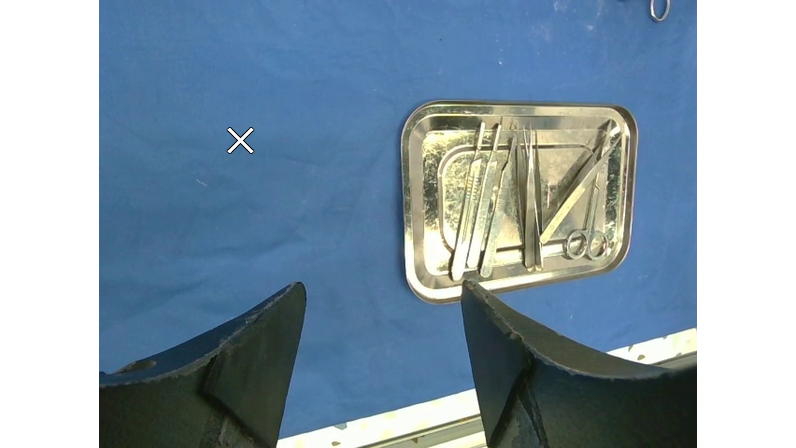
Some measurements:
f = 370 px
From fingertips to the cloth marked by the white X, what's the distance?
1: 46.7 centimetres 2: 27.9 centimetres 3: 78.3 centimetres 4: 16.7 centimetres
4
